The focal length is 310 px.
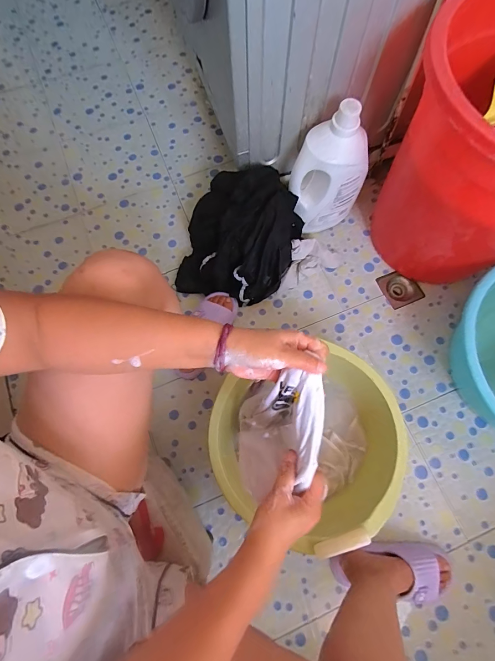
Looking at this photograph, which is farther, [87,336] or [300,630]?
[300,630]

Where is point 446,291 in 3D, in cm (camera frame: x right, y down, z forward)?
(55.5, -10.9, 86.2)

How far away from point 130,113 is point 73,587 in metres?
1.293

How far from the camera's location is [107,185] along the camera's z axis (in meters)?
0.992

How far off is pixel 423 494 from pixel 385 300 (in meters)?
0.486

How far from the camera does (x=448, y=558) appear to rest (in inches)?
26.74

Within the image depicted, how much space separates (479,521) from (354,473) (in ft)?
1.009

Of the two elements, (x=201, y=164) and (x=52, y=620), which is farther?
(x=201, y=164)

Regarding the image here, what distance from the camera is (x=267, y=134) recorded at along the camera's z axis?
0.717 metres

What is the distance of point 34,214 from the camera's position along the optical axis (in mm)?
954

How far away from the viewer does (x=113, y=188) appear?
98.4cm

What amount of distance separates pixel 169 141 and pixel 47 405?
38.23 inches

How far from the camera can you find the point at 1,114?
103.3 centimetres

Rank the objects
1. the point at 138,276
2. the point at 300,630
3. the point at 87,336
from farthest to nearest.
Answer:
1. the point at 300,630
2. the point at 138,276
3. the point at 87,336

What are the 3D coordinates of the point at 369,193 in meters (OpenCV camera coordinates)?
(0.375, -0.423, 0.954)

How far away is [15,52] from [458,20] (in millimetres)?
1419

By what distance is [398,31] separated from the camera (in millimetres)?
594

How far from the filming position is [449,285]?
0.866 m

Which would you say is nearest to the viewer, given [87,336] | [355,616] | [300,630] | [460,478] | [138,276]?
[87,336]

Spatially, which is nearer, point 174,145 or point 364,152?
point 364,152

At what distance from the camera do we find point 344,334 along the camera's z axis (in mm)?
839

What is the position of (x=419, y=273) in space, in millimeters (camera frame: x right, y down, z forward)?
(467, -154, 836)

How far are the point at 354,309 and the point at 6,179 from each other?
1.153 meters
